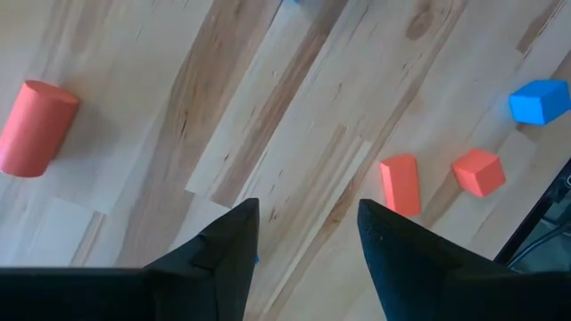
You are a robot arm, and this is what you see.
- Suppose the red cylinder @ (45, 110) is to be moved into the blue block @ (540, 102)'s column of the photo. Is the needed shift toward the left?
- No
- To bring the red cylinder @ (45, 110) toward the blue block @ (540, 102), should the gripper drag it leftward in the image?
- No
